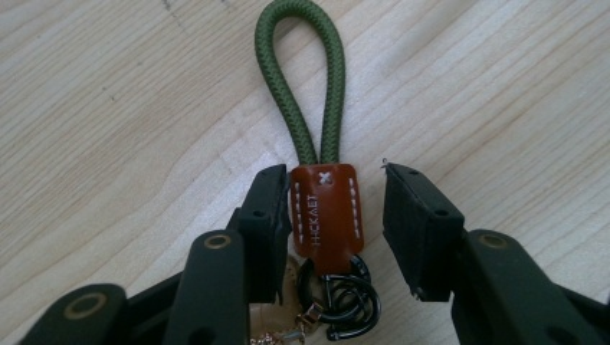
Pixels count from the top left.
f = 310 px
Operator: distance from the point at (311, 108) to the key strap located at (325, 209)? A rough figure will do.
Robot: Around 4 cm, point to point.
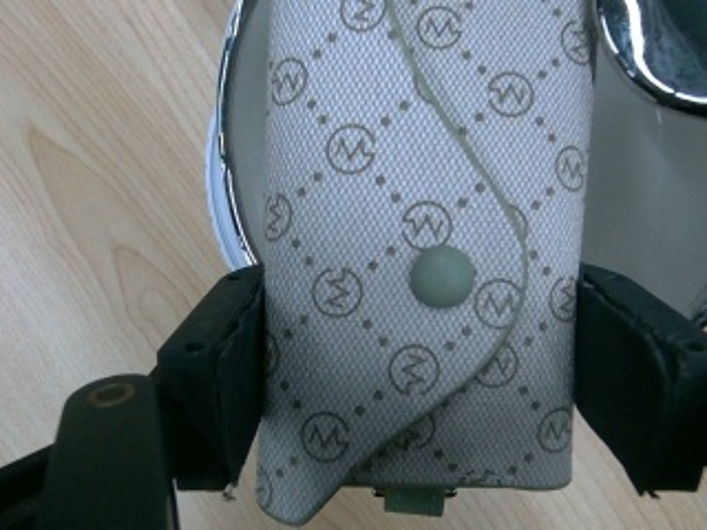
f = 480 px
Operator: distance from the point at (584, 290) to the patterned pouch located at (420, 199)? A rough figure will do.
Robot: Around 3 cm, point to point.
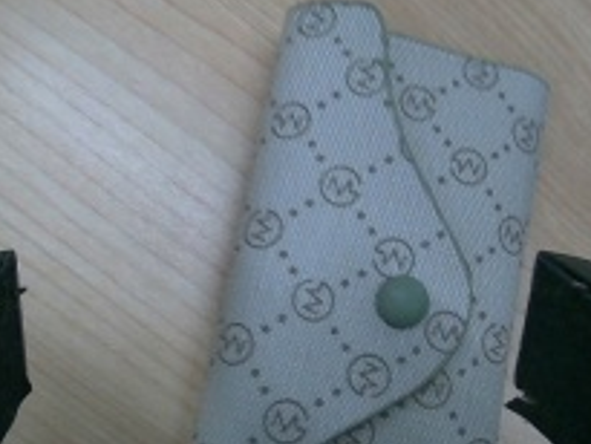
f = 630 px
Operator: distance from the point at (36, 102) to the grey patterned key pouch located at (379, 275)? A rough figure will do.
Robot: Around 9 cm, point to point.
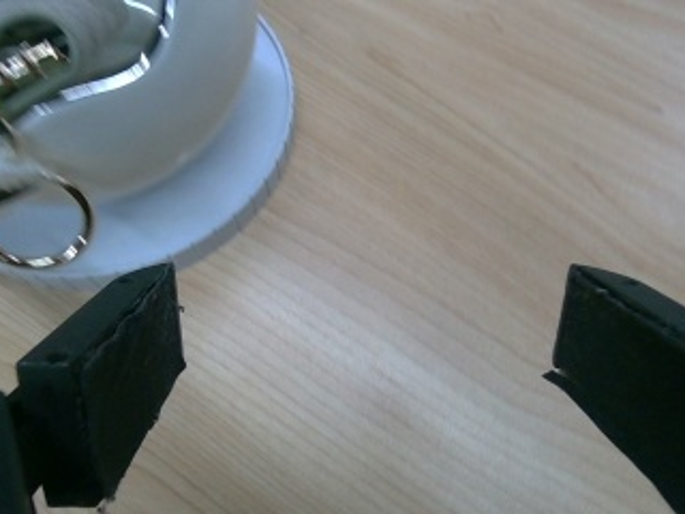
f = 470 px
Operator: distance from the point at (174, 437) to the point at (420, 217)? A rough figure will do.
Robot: Around 13 cm, point to point.
